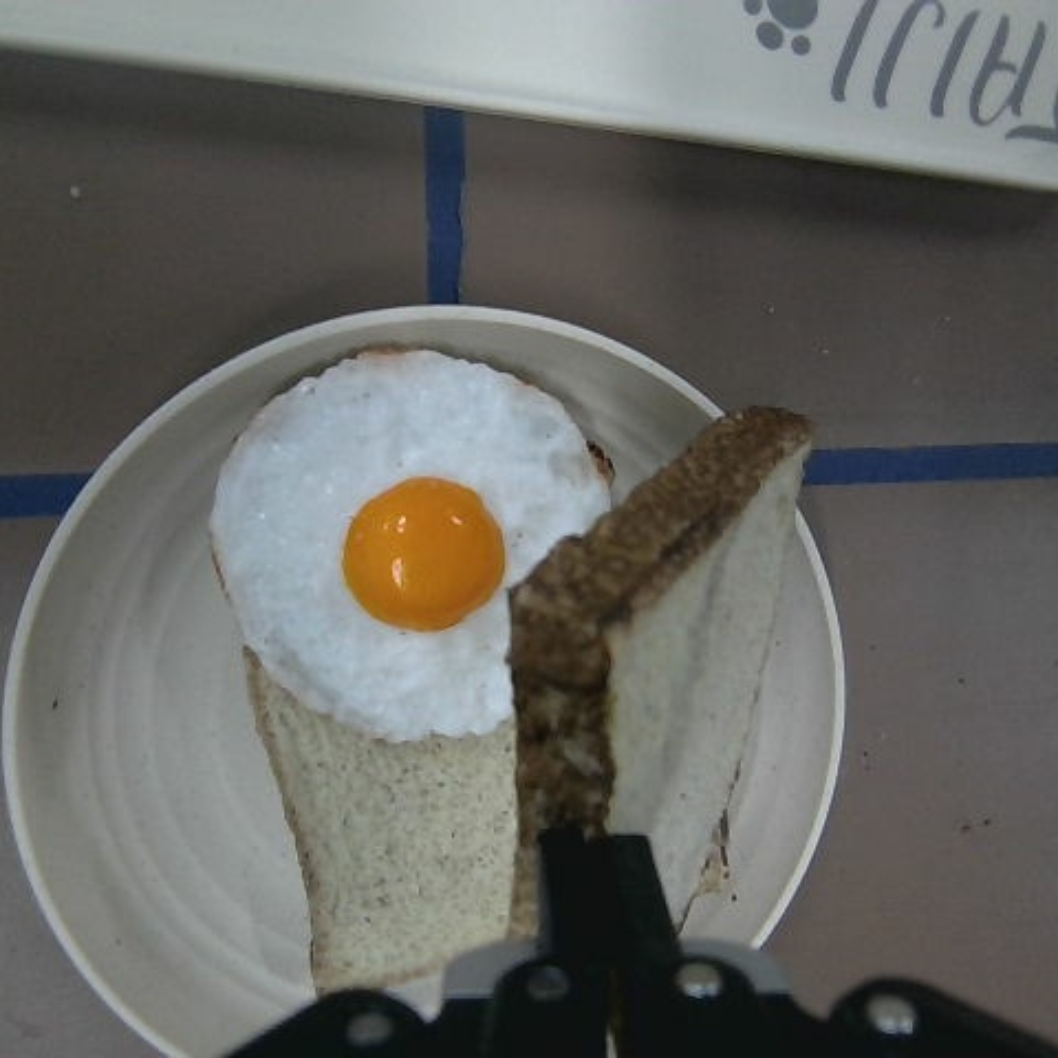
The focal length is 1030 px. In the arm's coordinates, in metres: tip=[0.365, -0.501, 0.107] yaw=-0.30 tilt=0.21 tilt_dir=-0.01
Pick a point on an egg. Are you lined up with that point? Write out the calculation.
Egg: pixel (415, 543)
Going straight down, the gripper lands at: (495, 753)
Gap right in the image ≈ -0.019 m
Gap up in the image ≈ 0.052 m
Image right, in the arm's axes = (cos(yaw), sin(yaw)) = (cos(-0.30), sin(-0.30)) = (0.955, -0.296)
Image up, in the arm's axes = (-sin(yaw), cos(yaw)) = (0.296, 0.955)
Move = gap right × image right + gap up × image up = -0.019 × (0.955, -0.296) + 0.052 × (0.296, 0.955) = (-0.003, 0.055) m
Goal = tip + move = (0.365, -0.501) + (-0.003, 0.055) = (0.362, -0.446) m
Distance to move = √((-0.003)² + 0.055²) = 0.055 m
Lined up (within 0.02 m)? 0.055 ≥ 0.02, so no
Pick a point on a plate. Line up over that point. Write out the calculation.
Plate: pixel (95, 750)
Going straight down, the gripper lands at: (495, 753)
Gap right in the image ≈ -0.091 m
Gap up in the image ≈ 0.004 m
Image right, in the arm's axes = (cos(yaw), sin(yaw)) = (cos(-0.30), sin(-0.30)) = (0.955, -0.296)
Image up, in the arm's axes = (-sin(yaw), cos(yaw)) = (0.296, 0.955)
Move = gap right × image right + gap up × image up = -0.091 × (0.955, -0.296) + 0.004 × (0.296, 0.955) = (-0.086, 0.031) m
Goal = tip + move = (0.365, -0.501) + (-0.086, 0.031) = (0.279, -0.470) m
Distance to move = √((-0.086)² + 0.031²) = 0.091 m
Lined up to begin with (within 0.02 m)? 0.091 ≥ 0.02, so no
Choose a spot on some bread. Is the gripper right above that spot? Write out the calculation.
Bread: pixel (688, 618)
Going straight down, the gripper lands at: (495, 753)
Gap right in the image ≈ 0.020 m
Gap up in the image ≈ 0.042 m
Image right, in the arm's axes = (cos(yaw), sin(yaw)) = (cos(-0.30), sin(-0.30)) = (0.955, -0.296)
Image up, in the arm's axes = (-sin(yaw), cos(yaw)) = (0.296, 0.955)
Move = gap right × image right + gap up × image up = 0.020 × (0.955, -0.296) + 0.042 × (0.296, 0.955) = (0.032, 0.034) m
Goal = tip + move = (0.365, -0.501) + (0.032, 0.034) = (0.397, -0.467) m
Distance to move = √(0.032² + 0.034²) = 0.047 m
Lined up (within 0.02 m)? 0.047 ≥ 0.02, so no
